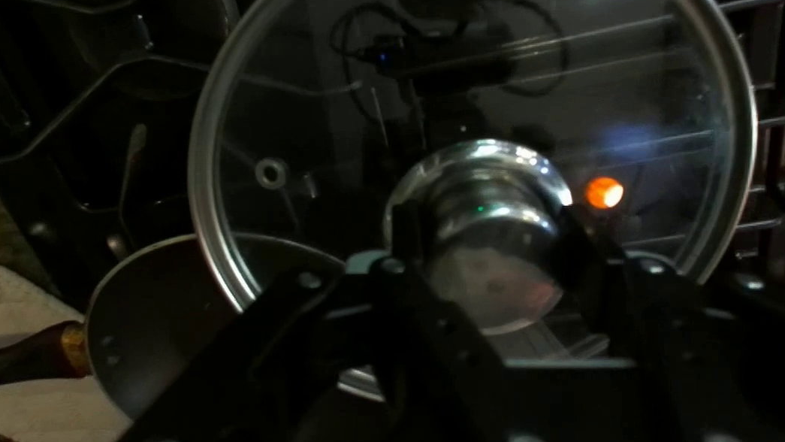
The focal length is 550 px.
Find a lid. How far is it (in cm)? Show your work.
Position in the image: (583, 25)
Edge pixels: (195, 117), (750, 84)
Apparent size = sqrt((750 - 195)**2 + (117 - 84)**2) = 556 px
Physical size ~ 18.9 cm
Depth = focal length * physical size / apparent size = 550 * 18.9 / 556 = 18.7 cm
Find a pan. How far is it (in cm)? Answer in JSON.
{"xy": [159, 307], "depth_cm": 34.8}
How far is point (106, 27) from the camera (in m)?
0.283
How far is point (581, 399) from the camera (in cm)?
8.8
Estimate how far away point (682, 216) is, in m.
0.211
